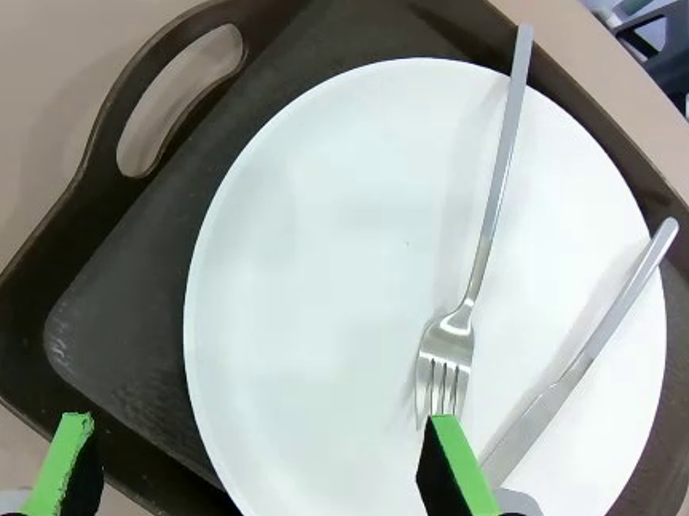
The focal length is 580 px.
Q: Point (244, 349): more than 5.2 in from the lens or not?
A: yes
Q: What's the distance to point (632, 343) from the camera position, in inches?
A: 11.3 in
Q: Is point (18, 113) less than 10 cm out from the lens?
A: no
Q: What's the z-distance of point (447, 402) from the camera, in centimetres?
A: 25.8 cm
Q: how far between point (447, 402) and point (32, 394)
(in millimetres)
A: 179 mm
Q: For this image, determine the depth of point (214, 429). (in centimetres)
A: 21.8 cm
